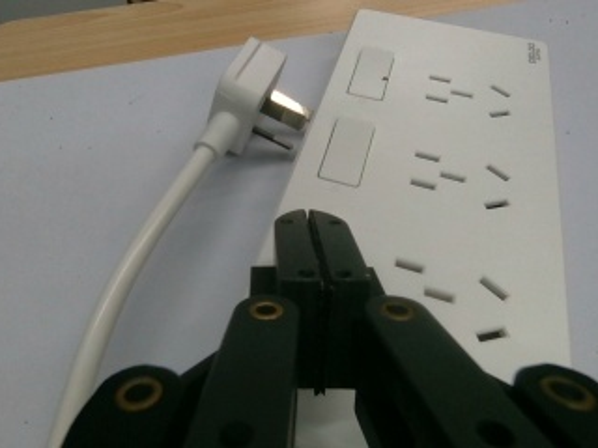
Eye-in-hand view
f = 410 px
What's the camera-distance offset of the white plug seen at (249, 92) beyond pixel (313, 252) (millimeters)? Number only. 57
need distance pixel (32, 398) to the white plug seen at (249, 92)
In millimeters, please. Number only. 120
between pixel (32, 398) and pixel (234, 172) which is further from camera pixel (234, 172)
What depth does the camera see pixel (552, 312) at (millimeters)? Number only. 115
How far does pixel (77, 211) lie from the point of view of this shot (millimeters)? Number only. 150
Between pixel (443, 238) and pixel (275, 58), what's closest to the camera? pixel (443, 238)
